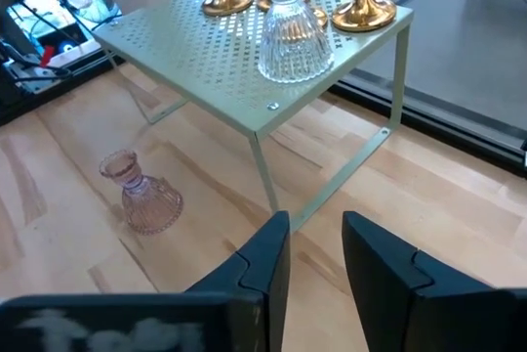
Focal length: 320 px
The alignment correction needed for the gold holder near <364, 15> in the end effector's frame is 2.3 inches to the right and 3.7 inches up.
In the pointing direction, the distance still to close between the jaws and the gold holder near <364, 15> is 9.8 inches.
